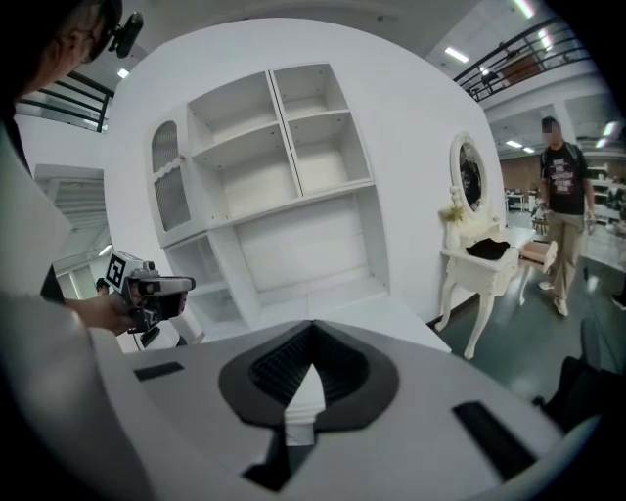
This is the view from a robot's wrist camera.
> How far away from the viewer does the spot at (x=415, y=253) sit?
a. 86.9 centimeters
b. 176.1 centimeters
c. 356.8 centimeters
a
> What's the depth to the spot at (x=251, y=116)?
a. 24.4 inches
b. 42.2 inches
a
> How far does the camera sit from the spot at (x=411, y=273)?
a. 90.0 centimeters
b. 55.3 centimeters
a
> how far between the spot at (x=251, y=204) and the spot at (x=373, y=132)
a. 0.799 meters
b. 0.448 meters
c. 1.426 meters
a
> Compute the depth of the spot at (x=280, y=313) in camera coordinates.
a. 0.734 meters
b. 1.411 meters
a
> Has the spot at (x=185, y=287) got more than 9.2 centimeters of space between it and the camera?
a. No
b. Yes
b
